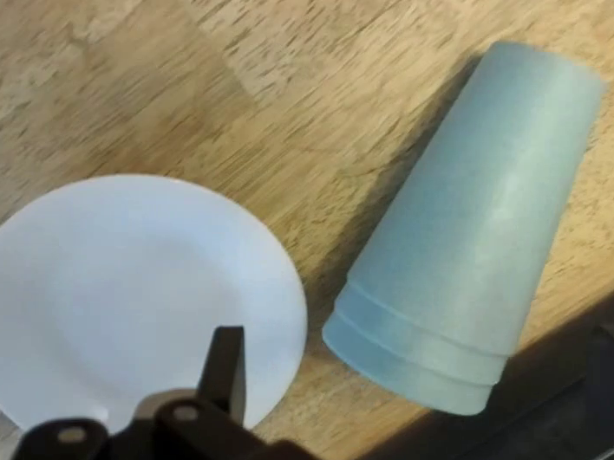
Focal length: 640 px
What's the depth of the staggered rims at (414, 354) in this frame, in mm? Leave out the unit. 275
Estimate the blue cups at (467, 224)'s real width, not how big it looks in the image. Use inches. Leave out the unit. 2.8
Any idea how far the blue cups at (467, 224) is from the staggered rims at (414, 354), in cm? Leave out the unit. 6.0
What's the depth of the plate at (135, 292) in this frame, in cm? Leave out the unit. 32.9
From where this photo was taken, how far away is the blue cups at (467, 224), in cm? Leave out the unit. 27.1
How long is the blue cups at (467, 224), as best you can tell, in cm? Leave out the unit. 15.8
